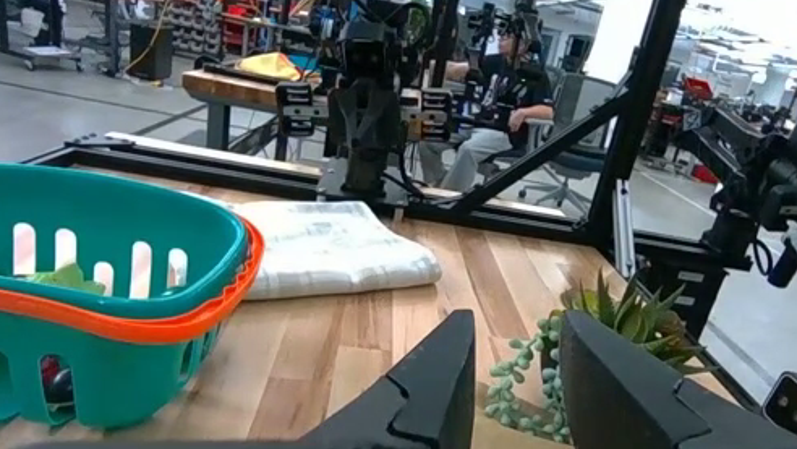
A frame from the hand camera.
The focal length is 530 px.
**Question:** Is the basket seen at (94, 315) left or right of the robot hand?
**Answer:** Left.

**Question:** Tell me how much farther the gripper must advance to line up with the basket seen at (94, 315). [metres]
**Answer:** 0.117 metres.

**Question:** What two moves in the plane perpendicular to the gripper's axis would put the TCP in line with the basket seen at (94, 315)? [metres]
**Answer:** Left 0.188 metres, down 0.056 metres.

